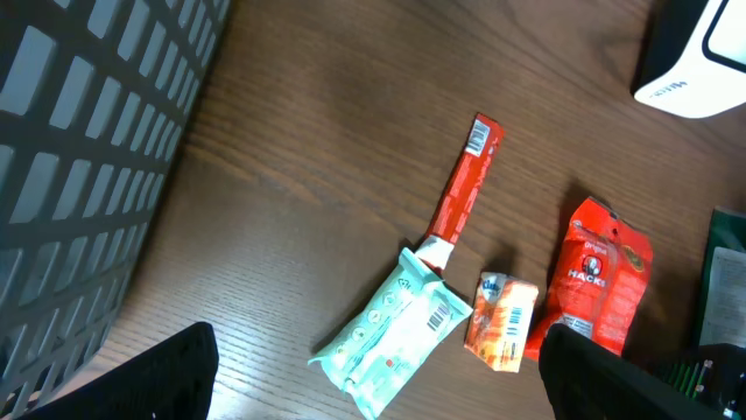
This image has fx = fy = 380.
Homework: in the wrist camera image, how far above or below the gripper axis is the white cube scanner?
Should be 3.7 cm up.
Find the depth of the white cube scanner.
33.1 cm, roughly.
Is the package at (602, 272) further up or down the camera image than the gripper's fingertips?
In the camera image, the package at (602, 272) appears further up.
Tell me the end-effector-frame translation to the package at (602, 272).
The gripper should go 20.0 cm to the right, 12.3 cm down and 20.4 cm forward.
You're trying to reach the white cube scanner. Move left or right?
Confirmed: right.
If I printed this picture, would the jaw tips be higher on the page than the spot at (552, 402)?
Yes.
